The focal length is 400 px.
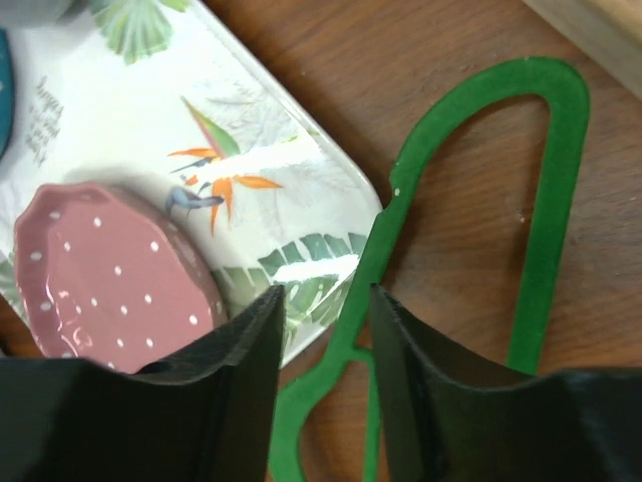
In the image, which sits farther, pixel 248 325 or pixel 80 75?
pixel 80 75

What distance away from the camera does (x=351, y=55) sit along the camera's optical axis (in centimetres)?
18.0

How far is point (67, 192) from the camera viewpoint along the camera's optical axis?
0.800ft

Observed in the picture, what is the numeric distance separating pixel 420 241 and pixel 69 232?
0.801ft

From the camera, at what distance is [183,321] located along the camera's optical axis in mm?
255

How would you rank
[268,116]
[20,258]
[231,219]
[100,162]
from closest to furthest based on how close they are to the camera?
1. [268,116]
2. [231,219]
3. [100,162]
4. [20,258]

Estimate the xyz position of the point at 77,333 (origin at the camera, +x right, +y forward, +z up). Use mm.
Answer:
(-200, 311, -69)

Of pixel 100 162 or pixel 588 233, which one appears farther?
pixel 100 162

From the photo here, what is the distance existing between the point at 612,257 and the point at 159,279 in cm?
24.3

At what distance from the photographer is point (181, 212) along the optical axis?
0.240m

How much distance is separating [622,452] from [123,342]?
1.038 feet

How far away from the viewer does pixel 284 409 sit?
21.9cm

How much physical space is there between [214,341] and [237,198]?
0.464ft

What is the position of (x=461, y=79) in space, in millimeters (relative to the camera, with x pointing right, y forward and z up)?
(56, 165, 70)

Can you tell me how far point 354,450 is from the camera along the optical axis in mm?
244

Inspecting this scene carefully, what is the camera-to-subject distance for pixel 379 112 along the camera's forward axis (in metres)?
0.182

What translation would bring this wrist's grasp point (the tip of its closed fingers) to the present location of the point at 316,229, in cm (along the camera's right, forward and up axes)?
(-0.5, 5.9, 2.7)

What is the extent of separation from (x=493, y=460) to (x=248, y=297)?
20.5 cm

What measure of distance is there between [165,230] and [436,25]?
17.0cm

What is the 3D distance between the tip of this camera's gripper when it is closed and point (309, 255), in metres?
0.067

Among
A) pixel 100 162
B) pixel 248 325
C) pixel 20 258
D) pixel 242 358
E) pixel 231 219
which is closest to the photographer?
pixel 242 358

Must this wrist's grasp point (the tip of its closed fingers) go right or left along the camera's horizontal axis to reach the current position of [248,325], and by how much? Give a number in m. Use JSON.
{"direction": "left", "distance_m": 0.019}

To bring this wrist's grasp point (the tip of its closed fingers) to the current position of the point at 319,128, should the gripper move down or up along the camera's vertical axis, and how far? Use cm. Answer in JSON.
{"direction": "up", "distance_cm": 7.1}

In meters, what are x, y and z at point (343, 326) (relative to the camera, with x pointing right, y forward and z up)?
(0.007, 0.192, -0.039)

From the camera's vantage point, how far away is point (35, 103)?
26.9cm

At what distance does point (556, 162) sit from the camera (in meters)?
0.144

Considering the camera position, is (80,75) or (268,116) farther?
(80,75)
